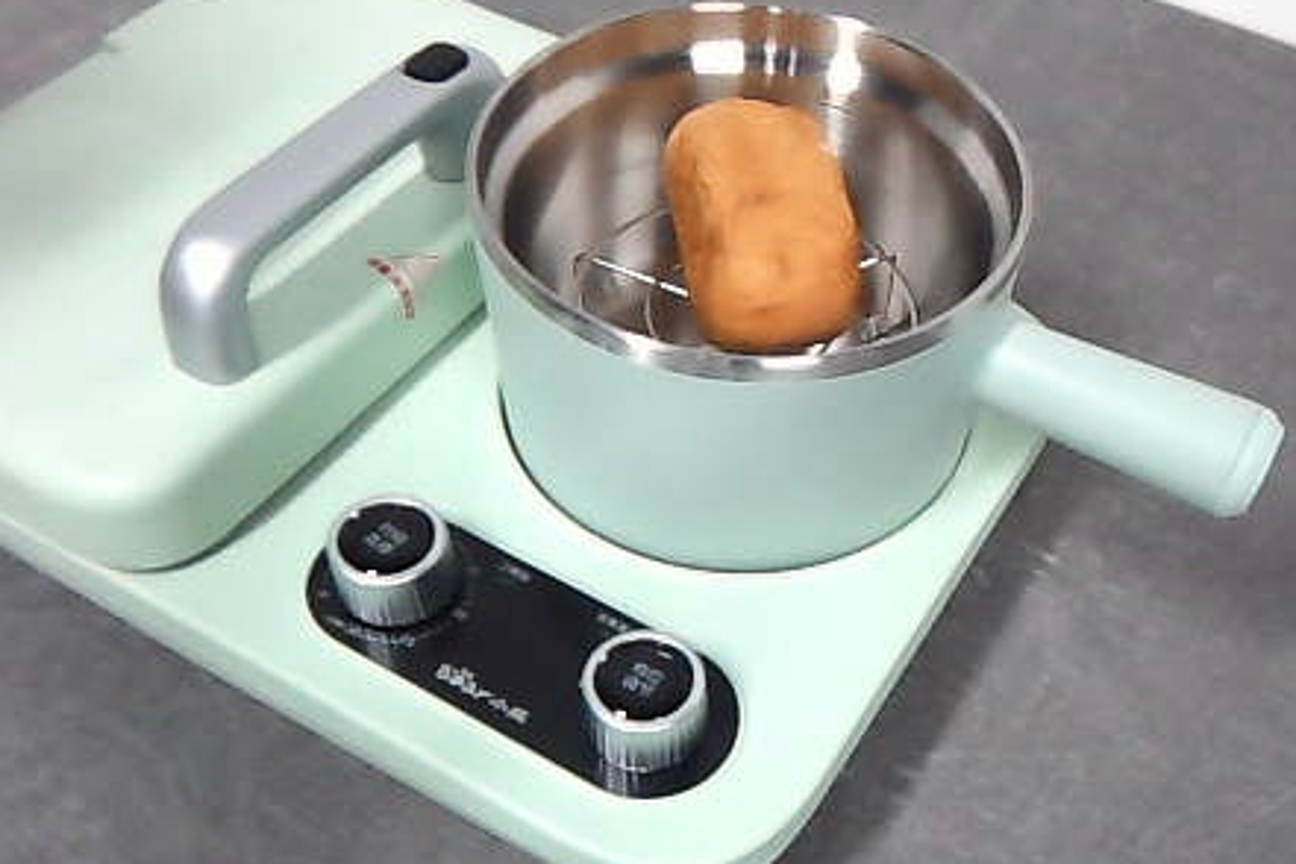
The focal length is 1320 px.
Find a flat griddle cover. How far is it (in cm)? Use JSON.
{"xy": [72, 321], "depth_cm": 38.7}
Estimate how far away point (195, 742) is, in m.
0.409
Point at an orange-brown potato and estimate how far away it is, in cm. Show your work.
Pixel: (762, 221)
Edge pixels: (676, 239), (849, 209)
Span in the image = √((849 - 676)² + (239 - 209)²) = 176 px
Real span ≈ 5.0 cm
Distance = focal length × real span / span in the image = 1320 × 5.0 / 176 = 37.5 cm
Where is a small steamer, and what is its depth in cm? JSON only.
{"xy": [730, 409], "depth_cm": 33.6}
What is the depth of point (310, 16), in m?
0.479
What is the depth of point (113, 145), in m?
0.434
